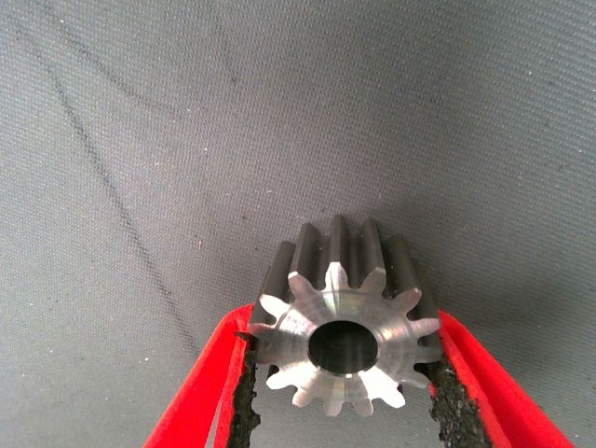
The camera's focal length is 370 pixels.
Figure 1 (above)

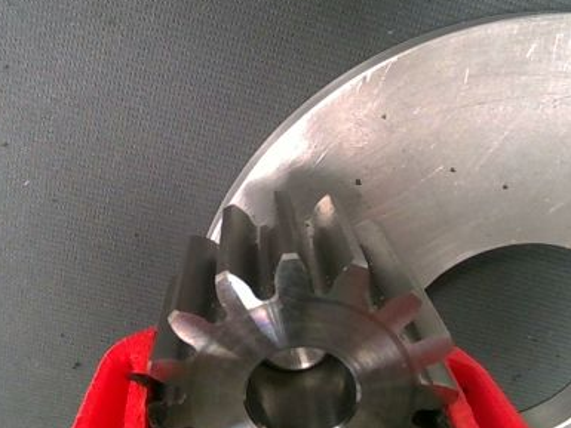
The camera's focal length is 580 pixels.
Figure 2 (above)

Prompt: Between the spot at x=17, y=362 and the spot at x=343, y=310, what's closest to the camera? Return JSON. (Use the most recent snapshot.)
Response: {"estimate": "spot at x=343, y=310"}

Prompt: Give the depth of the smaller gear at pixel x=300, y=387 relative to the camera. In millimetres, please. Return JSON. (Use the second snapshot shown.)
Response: {"estimate_mm": 84}

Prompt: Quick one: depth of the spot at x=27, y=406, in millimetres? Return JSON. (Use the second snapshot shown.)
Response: {"estimate_mm": 137}

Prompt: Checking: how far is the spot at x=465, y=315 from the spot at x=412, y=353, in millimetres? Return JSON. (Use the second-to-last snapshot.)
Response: {"estimate_mm": 38}

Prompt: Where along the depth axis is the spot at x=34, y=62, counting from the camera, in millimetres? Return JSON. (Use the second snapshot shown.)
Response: {"estimate_mm": 110}

